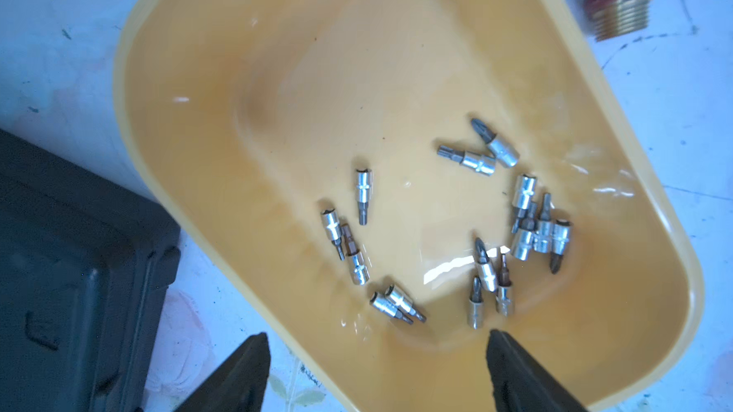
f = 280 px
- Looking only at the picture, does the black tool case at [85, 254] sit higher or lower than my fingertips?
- Higher.
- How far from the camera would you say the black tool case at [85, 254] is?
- 13.9 centimetres.
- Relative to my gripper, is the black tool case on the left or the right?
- Left.
